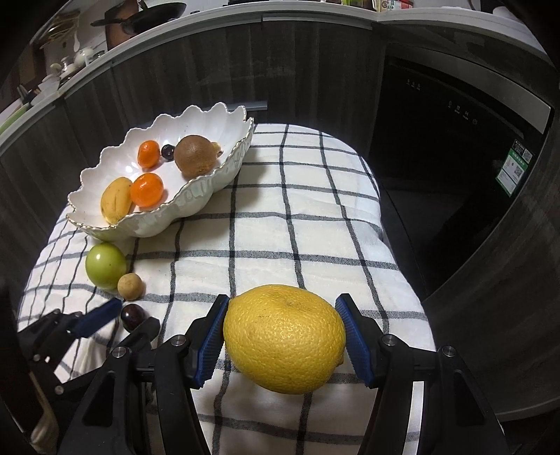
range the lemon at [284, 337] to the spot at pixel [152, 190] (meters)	0.240
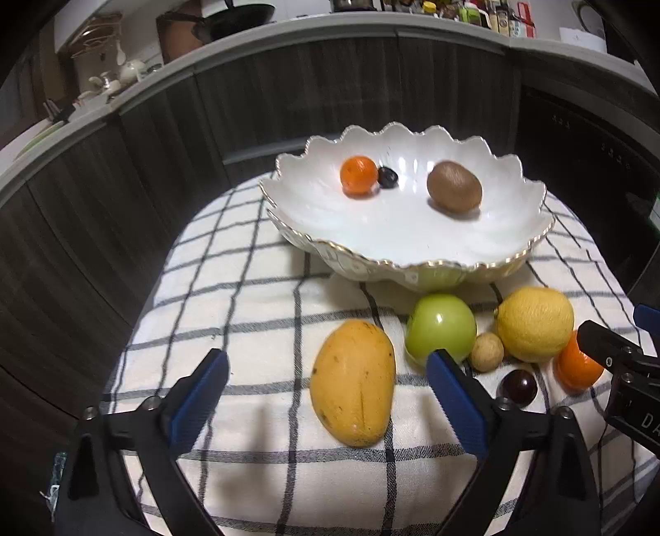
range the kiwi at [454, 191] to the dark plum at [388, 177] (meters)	0.091
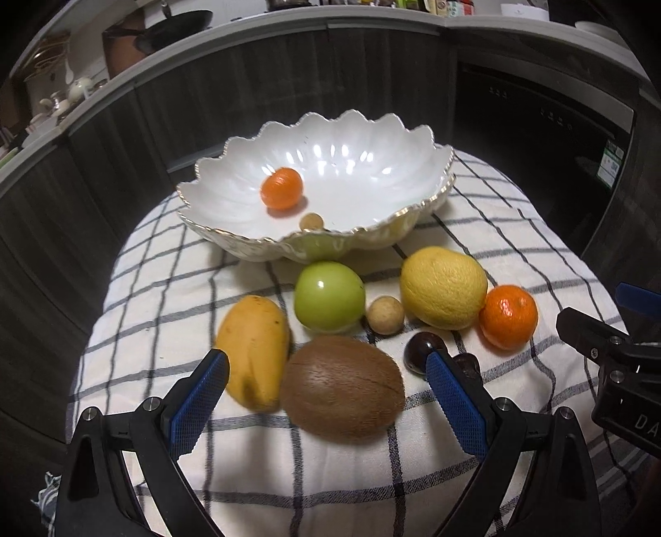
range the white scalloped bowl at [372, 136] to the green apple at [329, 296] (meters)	0.267
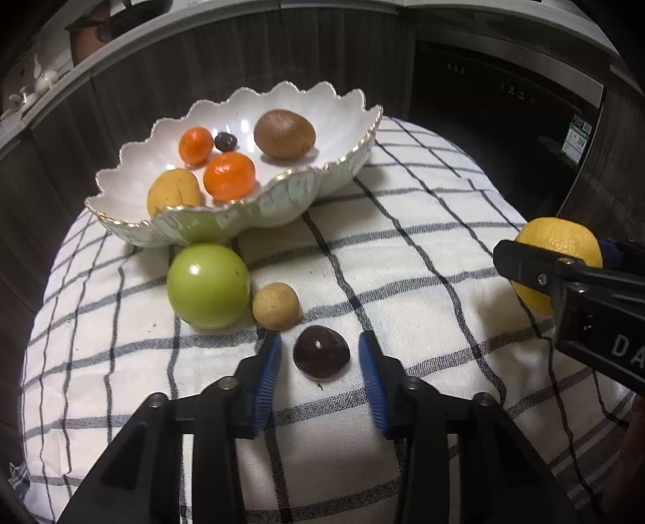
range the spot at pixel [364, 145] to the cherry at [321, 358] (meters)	0.124
